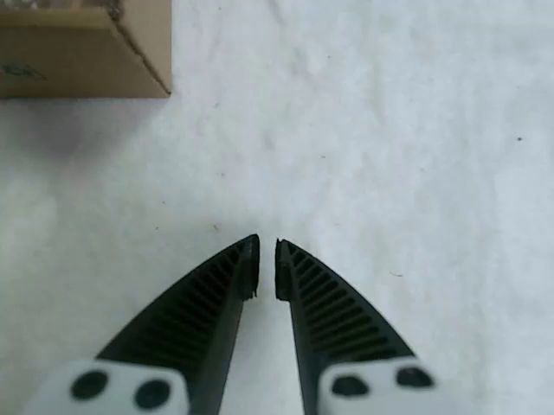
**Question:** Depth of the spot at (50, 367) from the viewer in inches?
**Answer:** Approximately 5.6 inches

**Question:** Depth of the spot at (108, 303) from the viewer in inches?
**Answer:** Approximately 5.6 inches

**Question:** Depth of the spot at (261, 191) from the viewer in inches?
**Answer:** Approximately 5.7 inches

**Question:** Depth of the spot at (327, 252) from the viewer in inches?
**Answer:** Approximately 5.6 inches

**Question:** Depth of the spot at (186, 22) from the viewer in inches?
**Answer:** Approximately 5.8 inches

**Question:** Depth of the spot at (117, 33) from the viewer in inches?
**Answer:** Approximately 3.8 inches

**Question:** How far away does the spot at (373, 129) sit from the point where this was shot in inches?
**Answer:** Approximately 5.7 inches

